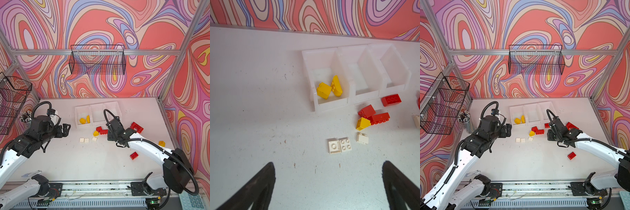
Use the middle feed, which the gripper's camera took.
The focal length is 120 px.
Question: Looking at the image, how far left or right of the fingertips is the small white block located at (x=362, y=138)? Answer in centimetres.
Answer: right by 11.2 centimetres

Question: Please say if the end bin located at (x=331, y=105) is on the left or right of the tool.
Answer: right

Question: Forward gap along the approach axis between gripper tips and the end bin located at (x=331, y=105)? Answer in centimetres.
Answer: 25.2 centimetres

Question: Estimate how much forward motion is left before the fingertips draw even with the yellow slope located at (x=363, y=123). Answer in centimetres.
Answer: 23.3 centimetres

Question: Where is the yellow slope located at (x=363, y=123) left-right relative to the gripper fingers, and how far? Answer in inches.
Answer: right by 4.5 inches

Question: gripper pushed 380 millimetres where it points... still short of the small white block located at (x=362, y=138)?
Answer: nope

